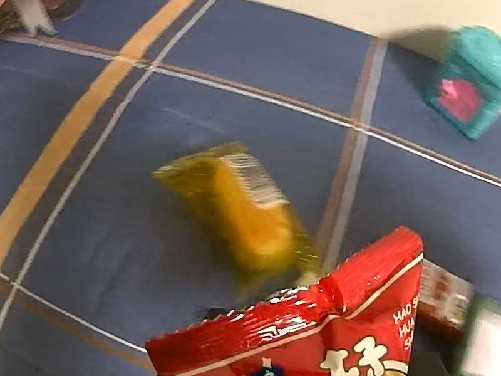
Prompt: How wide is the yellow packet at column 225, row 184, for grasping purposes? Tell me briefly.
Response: Probably around 48 mm.

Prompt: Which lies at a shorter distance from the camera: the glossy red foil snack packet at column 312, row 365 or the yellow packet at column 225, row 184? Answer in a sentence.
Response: The glossy red foil snack packet sits closer.

